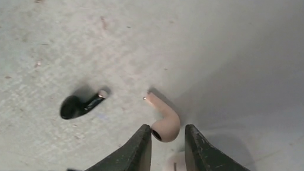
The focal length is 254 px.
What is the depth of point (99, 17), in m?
0.131
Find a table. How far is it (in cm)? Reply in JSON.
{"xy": [269, 45], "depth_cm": 11.9}
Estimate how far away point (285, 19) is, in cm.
11.2
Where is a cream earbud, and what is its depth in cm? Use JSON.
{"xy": [166, 126], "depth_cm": 14.8}
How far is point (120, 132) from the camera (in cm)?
16.9
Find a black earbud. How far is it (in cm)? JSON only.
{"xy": [76, 105], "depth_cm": 15.4}
